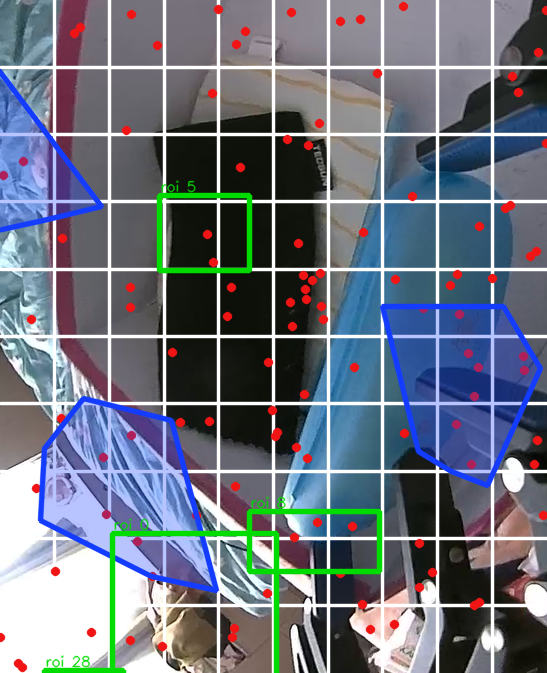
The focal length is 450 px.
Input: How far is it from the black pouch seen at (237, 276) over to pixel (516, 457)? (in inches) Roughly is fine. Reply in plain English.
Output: ~7 inches
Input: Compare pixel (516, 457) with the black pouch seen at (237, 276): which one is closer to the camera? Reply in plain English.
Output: Pixel (516, 457) is nearer the lens.
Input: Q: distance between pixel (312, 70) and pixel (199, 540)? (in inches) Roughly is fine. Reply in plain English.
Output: My estimate is 34 inches.
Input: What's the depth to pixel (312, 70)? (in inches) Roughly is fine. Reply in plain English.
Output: 7 inches or so.
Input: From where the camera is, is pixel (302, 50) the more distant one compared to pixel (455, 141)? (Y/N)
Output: Y.
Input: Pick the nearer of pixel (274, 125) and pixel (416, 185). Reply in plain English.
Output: The nearer one is pixel (416, 185).
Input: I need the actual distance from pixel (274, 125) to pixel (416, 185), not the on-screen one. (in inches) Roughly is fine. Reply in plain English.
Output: About 4 inches, straight-line.
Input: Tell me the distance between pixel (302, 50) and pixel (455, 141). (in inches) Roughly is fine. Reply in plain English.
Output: Approximately 6 inches.
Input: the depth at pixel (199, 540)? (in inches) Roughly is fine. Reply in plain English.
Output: 33 inches from the camera.
